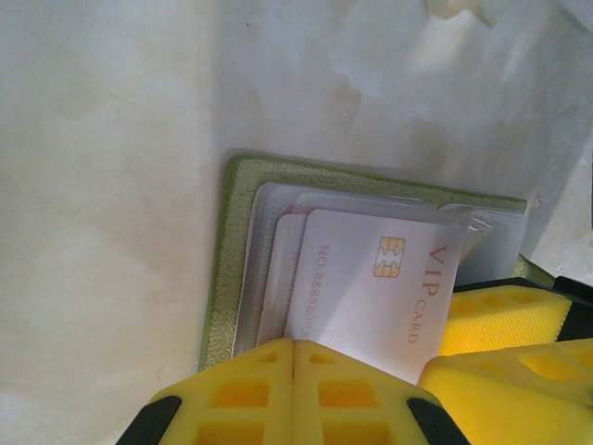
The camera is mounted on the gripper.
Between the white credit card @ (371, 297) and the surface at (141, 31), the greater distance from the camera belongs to the white credit card @ (371, 297).
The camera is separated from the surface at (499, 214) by 152mm.
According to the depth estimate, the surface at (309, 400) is 64mm from the camera.
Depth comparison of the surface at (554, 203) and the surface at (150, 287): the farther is the surface at (554, 203).
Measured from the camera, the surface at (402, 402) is 63mm away.
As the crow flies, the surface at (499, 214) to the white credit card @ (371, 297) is 87mm.
